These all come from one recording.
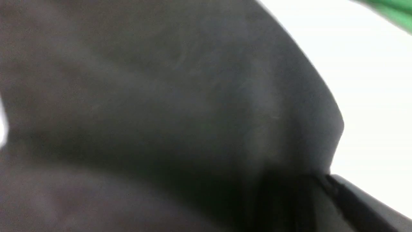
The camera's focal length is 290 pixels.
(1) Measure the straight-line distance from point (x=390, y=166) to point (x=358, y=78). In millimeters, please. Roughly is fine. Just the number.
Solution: 41
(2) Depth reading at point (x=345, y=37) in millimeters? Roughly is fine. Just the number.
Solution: 139
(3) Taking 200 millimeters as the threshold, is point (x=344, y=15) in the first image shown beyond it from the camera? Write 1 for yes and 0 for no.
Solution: 0
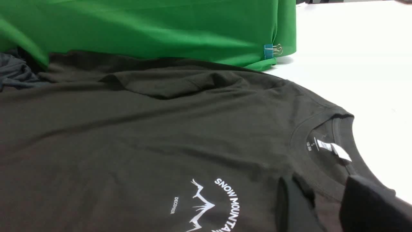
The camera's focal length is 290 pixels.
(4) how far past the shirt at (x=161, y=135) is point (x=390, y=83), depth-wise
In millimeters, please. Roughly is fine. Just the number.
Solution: 99
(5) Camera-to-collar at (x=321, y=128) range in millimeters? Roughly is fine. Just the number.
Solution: 436
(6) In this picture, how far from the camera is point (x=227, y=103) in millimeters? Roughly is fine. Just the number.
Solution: 525
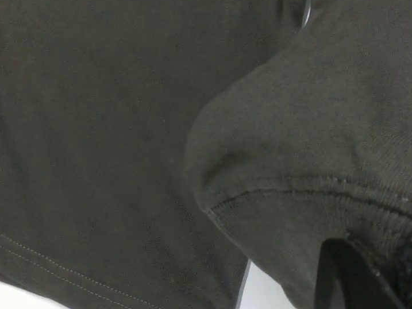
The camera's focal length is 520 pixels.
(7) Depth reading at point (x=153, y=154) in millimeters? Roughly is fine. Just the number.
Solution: 307
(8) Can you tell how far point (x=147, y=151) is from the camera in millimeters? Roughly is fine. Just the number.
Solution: 308
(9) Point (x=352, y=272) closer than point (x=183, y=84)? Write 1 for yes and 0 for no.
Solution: 1
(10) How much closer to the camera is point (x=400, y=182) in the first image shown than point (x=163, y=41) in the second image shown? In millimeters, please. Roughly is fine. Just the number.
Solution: 528
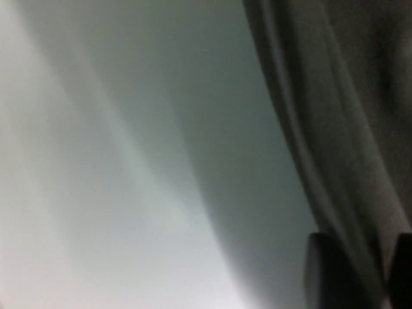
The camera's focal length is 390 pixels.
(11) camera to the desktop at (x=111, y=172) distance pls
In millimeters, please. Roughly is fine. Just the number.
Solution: 146
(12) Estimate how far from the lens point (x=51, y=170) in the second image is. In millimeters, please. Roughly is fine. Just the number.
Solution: 398
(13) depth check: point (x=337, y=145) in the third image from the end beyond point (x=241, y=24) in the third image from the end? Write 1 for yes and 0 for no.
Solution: 0
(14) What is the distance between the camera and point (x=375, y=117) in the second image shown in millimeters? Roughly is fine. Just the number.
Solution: 463
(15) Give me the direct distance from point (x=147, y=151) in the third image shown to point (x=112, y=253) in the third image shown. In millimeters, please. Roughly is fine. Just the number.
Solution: 65
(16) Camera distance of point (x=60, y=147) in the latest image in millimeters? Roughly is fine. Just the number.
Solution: 143
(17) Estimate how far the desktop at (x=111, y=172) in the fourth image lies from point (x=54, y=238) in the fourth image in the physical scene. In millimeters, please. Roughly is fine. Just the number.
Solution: 32
